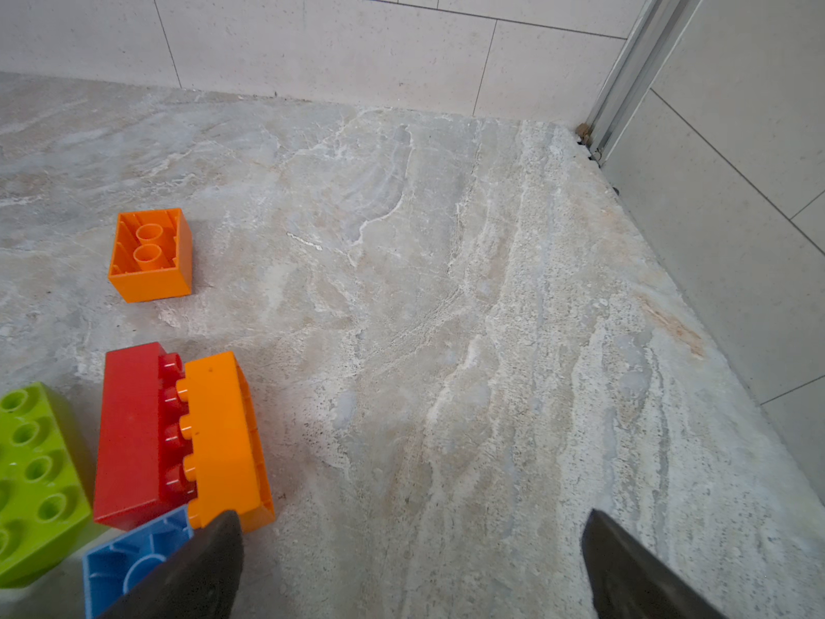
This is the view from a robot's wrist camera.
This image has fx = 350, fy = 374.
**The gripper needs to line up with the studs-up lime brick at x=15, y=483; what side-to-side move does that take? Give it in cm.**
Roughly 14.0 cm to the left.

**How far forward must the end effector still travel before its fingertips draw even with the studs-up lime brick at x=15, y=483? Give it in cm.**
2.3 cm along the approach axis.

